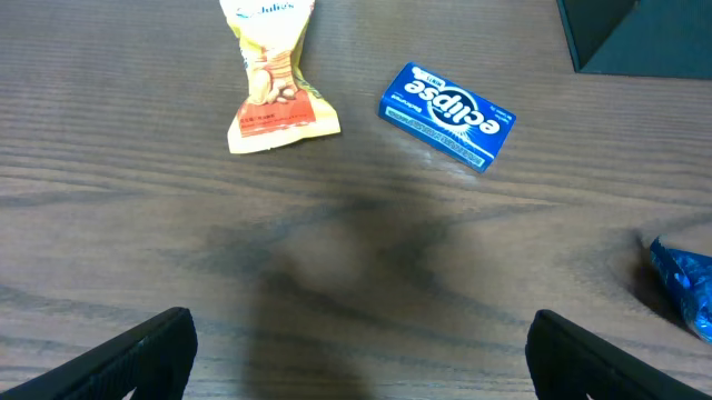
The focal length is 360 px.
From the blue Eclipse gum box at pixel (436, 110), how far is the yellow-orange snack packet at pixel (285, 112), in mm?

89 mm

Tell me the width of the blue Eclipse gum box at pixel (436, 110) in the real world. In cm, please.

3.8 cm

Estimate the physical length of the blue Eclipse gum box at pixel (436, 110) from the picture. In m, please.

0.075 m

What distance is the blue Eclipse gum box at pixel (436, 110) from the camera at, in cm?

21.5 cm

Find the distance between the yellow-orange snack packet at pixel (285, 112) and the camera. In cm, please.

21.0 cm

